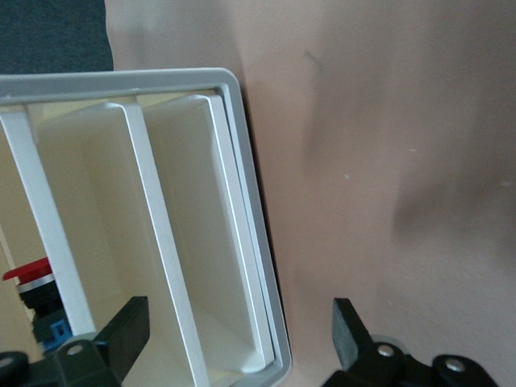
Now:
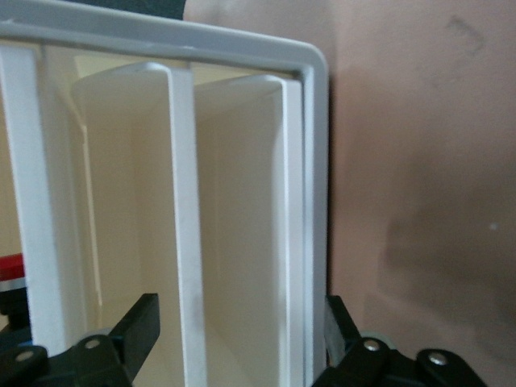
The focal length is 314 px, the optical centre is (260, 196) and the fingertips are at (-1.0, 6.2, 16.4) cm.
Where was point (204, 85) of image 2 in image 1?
[147, 107]
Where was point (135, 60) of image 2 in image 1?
[94, 103]
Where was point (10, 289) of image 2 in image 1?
[31, 289]
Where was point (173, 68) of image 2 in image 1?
[126, 104]
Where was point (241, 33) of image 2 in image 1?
[171, 70]
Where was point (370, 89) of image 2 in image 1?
[268, 96]
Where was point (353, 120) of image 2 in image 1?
[262, 118]
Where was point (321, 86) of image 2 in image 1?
[236, 97]
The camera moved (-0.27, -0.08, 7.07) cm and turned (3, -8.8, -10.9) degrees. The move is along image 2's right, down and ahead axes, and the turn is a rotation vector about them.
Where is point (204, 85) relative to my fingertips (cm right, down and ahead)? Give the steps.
Match in image 1: (147, 107)
Lens distortion: small
Corrected for the turn = (147, 107) rotated by (-3, 8.8, 10.9) degrees = (216, 113)
Shift in y = 113 − 85 = 28 px
Pixels from centre = 113 − 196 = -83 px
Depth = (focal length × move down − pixels from centre × move ahead) ÷ shift = (314 × (-0.08) − (-83) × 7.07) ÷ 28 = (-25.12 − (-586.81)) ÷ 28 = 561.69 ÷ 28 = 20.1 cm
Right of the camera = (x − centre x) × depth ÷ focal length = (204 − 260) × 20.1 ÷ 314 = -3.6 cm
Down from the camera = (y − centre y) × depth ÷ focal length = (85 − 196) × 20.1 ÷ 314 = -7.1 cm
From the fingertips = (right, down, depth) − fingertips = (-3.6, -7.1, 20.1) − (-1.0, 6.2, 16.4) = (-2.6, -13.3, 3.7) cm
Between the fingers? no
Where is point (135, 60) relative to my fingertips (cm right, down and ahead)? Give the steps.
Match in image 1: (94, 103)
Lens distortion: small
Corrected for the turn = (94, 103) rotated by (-3, 8.8, 10.9) degrees = (170, 103)
Shift in y = 103 − 60 = 43 px
Pixels from centre = 103 − 196 = -93 px
Depth = (focal length × move down − pixels from centre × move ahead) ÷ shift = (314 × (-0.08) − (-93) × 7.07) ÷ 43 = (-25.12 − (-657.51)) ÷ 43 = 632.39 ÷ 43 = 14.7 cm
Right of the camera = (x − centre x) × depth ÷ focal length = (135 − 260) × 14.7 ÷ 314 = -5.9 cm
Down from the camera = (y − centre y) × depth ÷ focal length = (60 − 196) × 14.7 ÷ 314 = -6.4 cm
From the fingertips = (right, down, depth) − fingertips = (-5.9, -6.4, 14.7) − (-1.0, 6.2, 16.4) = (-4.9, -12.6, -1.7) cm
Between the fingers? no
